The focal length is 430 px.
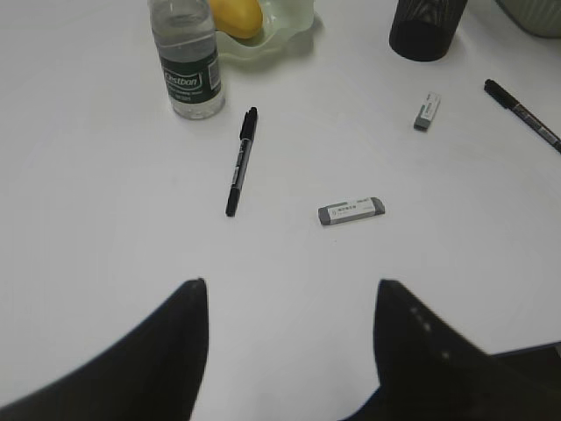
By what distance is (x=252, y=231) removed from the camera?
1.300 ft

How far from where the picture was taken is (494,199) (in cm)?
43.3

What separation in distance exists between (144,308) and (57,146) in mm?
208

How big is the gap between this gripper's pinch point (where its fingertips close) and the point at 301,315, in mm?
240

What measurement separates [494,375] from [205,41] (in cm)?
39.5

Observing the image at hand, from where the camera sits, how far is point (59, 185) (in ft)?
1.364

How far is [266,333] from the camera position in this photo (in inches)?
13.41

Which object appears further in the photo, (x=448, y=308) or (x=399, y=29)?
(x=399, y=29)

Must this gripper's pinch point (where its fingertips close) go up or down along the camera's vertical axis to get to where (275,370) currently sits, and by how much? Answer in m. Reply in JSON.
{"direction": "down", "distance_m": 0.098}

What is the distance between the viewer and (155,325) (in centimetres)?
9.1

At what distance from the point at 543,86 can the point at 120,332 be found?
1.822 ft

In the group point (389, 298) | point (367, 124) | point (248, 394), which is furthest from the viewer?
point (367, 124)

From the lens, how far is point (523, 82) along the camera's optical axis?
0.550m

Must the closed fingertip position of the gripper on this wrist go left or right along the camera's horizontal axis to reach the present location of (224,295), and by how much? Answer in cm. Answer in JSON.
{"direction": "left", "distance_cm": 5.2}

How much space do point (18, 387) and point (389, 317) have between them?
315 mm

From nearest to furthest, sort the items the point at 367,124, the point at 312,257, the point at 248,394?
the point at 248,394 → the point at 312,257 → the point at 367,124

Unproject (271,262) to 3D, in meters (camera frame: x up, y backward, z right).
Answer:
(-0.058, -0.378, -0.012)

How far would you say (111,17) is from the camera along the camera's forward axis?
23.03 inches

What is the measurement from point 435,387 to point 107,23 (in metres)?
0.624

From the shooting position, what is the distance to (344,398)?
1.033 ft

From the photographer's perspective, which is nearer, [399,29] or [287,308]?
[287,308]

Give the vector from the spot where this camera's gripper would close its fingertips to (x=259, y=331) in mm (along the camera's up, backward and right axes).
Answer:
(-75, -221, -22)

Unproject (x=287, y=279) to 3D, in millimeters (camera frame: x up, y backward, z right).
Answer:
(-71, -370, 2)

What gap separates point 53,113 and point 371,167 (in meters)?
0.348

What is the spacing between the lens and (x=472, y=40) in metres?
0.594

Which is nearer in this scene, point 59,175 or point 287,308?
point 287,308

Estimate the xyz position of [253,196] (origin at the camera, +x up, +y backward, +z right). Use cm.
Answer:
(-0.1, -42.0, -3.0)
